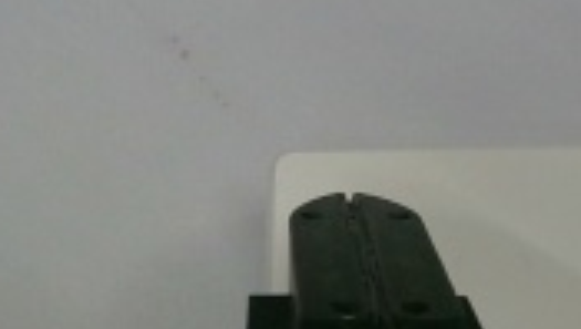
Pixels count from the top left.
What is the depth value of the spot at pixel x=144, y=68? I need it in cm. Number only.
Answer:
17.2
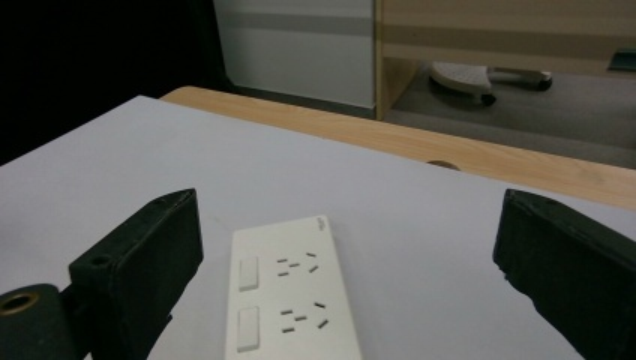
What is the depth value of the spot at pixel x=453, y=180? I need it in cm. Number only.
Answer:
34.3
